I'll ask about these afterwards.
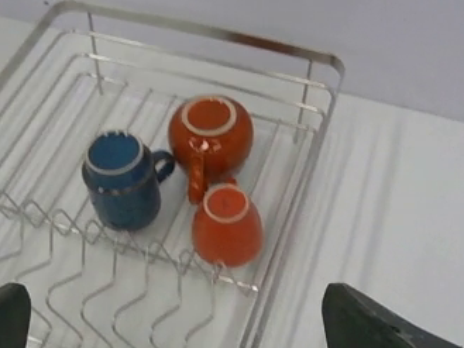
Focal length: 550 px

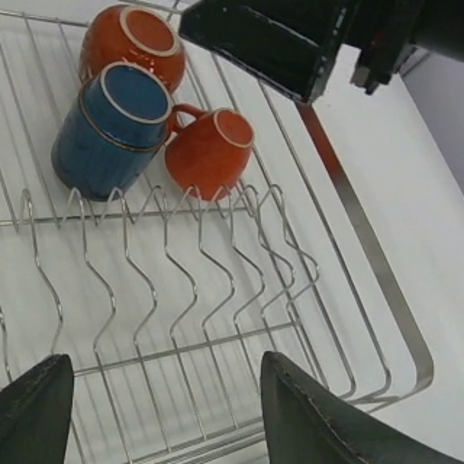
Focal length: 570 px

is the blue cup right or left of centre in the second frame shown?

Left.

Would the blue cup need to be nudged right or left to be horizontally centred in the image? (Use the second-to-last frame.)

Right.

